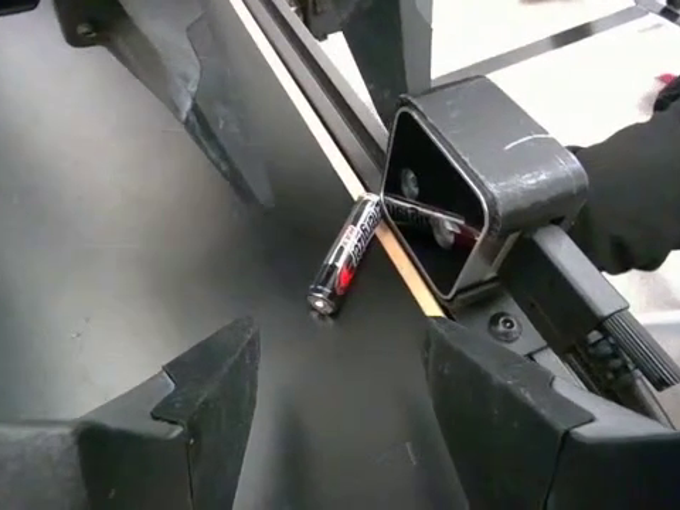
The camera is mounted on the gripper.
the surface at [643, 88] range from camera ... 48.9 inches
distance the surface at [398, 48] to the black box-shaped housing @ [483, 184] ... 2.7 inches
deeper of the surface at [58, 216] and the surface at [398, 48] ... the surface at [58, 216]
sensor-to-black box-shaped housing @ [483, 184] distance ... 3.9 inches
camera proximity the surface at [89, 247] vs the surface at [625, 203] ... the surface at [89, 247]
